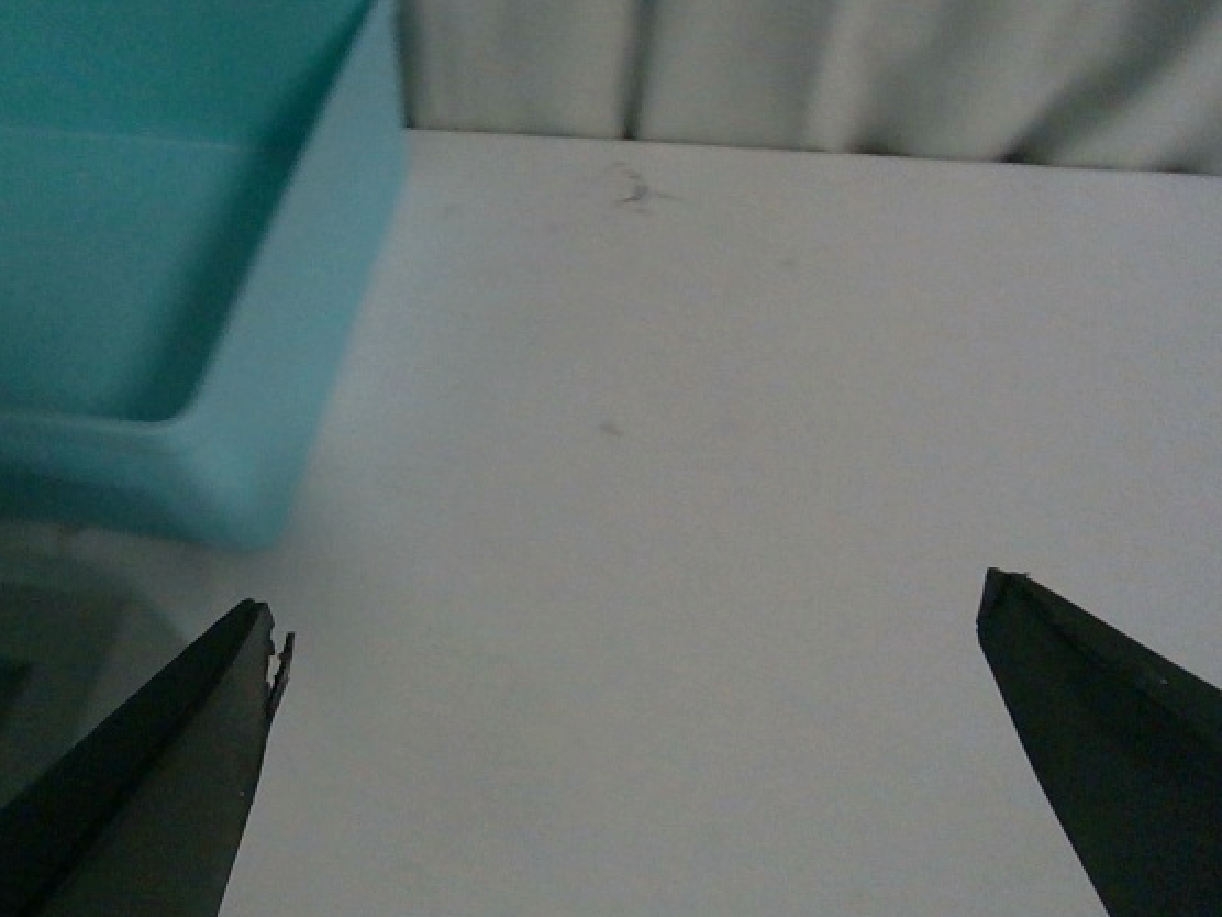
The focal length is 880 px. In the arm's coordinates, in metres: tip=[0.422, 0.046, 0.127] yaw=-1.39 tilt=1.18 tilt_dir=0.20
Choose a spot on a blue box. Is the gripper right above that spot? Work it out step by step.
Blue box: at (110, 170)
Going straight down, the gripper lands at: (569, 899)
Error right in the image ~ -0.232 m
Error up in the image ~ 0.331 m
Image right, in the arm's axes = (cos(yaw), sin(yaw)) = (cos(-1.39), sin(-1.39)) = (0.180, -0.984)
Image up, in the arm's axes = (-sin(yaw), cos(yaw)) = (0.984, 0.180)
Move = error right * image right + error up * image up = -0.232 * (0.180, -0.984) + 0.331 * (0.984, 0.180) = (0.284, 0.288) m
Target = tip + move = (0.422, 0.046) + (0.284, 0.288) = (0.706, 0.334) m
Distance to move = sqrt(0.284**2 + 0.288**2) = 0.404 m
Lined up (within 0.02 m)? 0.404 >= 0.02, so no
